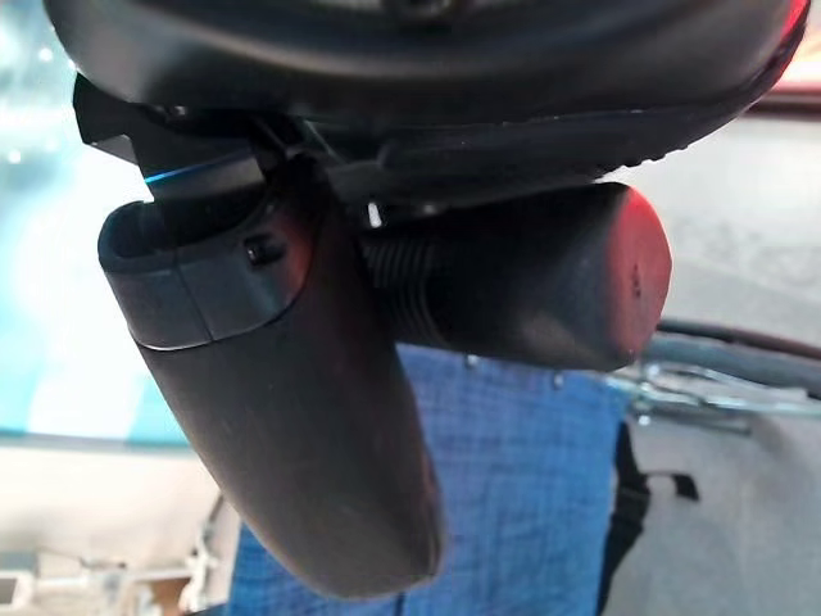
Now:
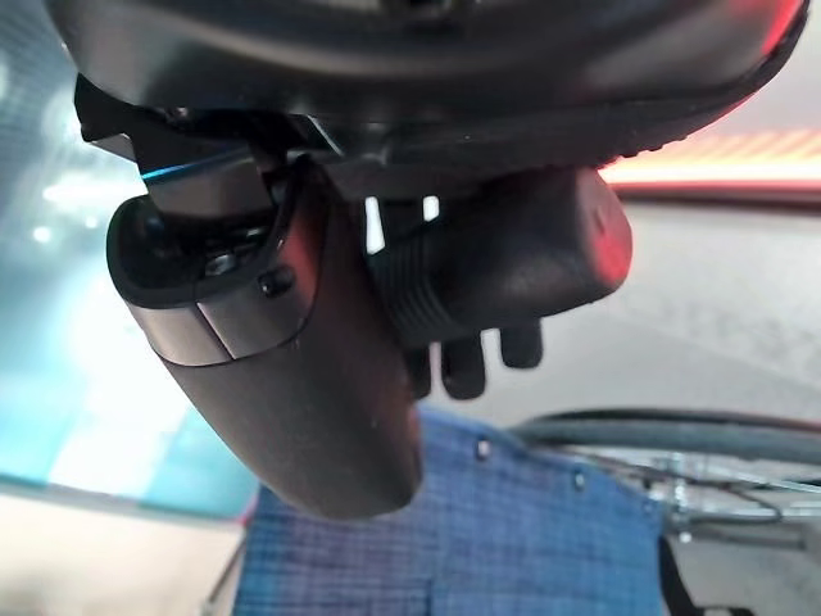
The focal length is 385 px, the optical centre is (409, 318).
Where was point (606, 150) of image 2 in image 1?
on the gripper
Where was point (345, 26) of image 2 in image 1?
on the gripper
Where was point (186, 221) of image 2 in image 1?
on the gripper
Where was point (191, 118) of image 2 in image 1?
on the gripper
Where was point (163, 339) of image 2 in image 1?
on the gripper
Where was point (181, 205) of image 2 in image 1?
on the gripper
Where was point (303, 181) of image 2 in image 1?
on the gripper
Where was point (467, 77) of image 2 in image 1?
on the gripper
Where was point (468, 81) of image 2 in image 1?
on the gripper
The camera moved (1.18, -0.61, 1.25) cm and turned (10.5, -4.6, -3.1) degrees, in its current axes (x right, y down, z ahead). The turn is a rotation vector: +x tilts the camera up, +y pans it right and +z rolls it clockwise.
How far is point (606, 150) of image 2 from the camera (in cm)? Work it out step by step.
Match in image 1: it moves with the camera, so can't triangulate
Depth by eye ≈ 6.0 cm
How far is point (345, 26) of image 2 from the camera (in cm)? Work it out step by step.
Match in image 1: it moves with the camera, so can't triangulate
Depth by eye ≈ 4.3 cm
